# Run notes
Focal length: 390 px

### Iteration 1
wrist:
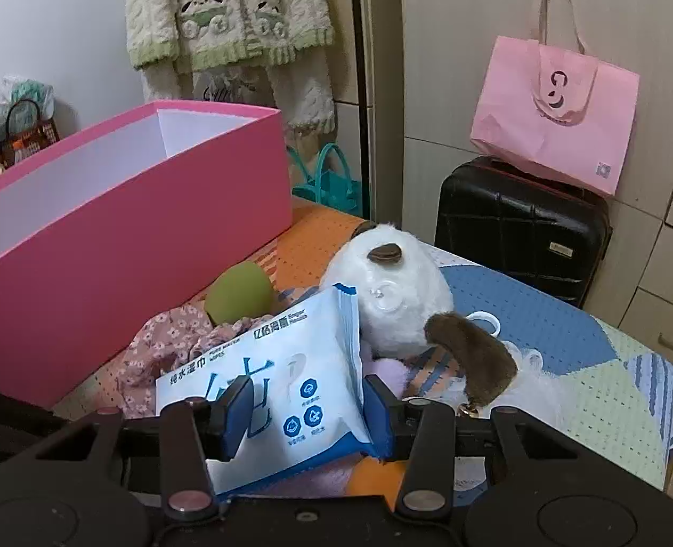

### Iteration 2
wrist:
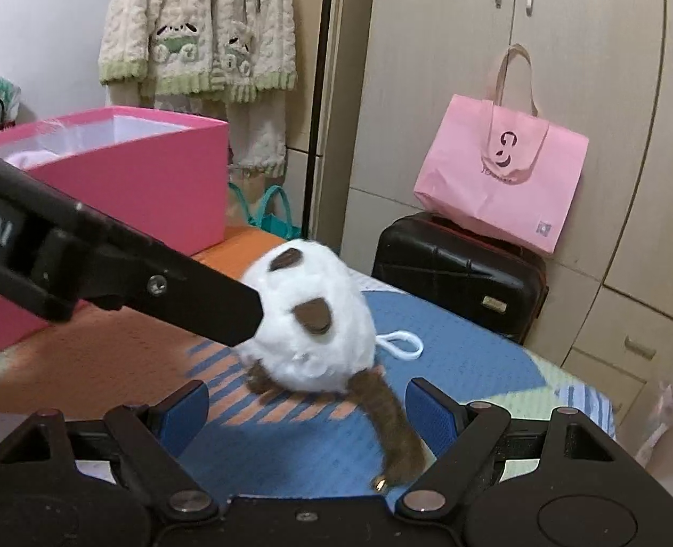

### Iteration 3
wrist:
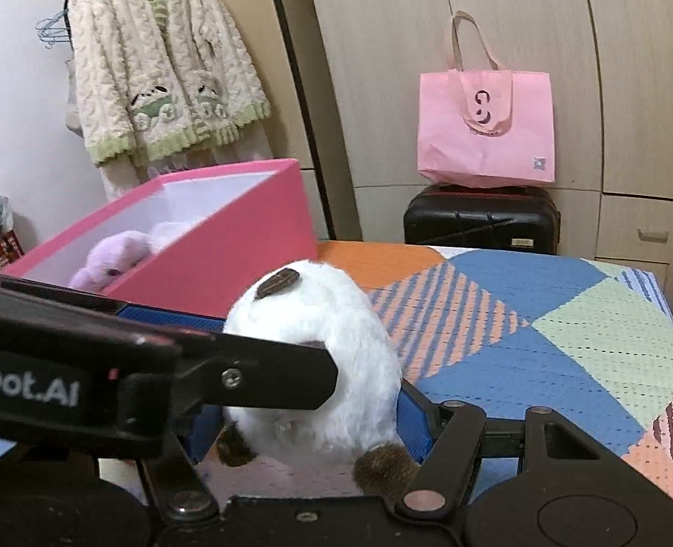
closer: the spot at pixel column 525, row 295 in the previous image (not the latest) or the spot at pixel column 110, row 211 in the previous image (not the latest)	the spot at pixel column 110, row 211 in the previous image (not the latest)
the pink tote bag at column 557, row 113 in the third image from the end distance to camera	628 millimetres
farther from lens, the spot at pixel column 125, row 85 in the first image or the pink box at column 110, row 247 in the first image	the spot at pixel column 125, row 85 in the first image
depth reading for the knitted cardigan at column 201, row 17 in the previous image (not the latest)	813 millimetres
